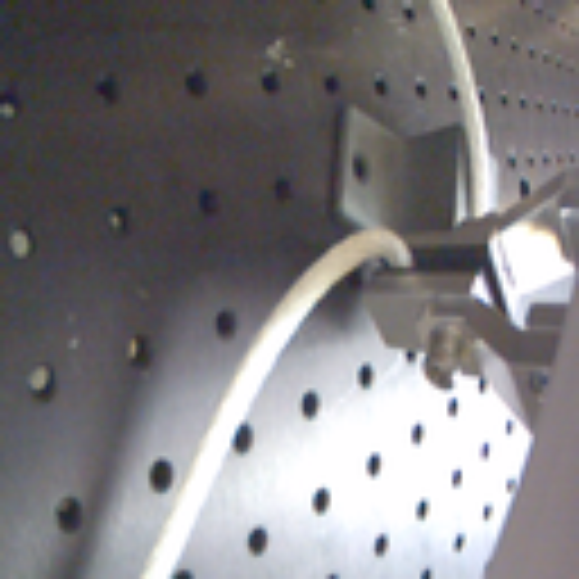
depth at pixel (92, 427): 0.105 meters
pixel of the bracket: (395, 169)
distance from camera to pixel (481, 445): 0.202 meters
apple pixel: can't see any apple
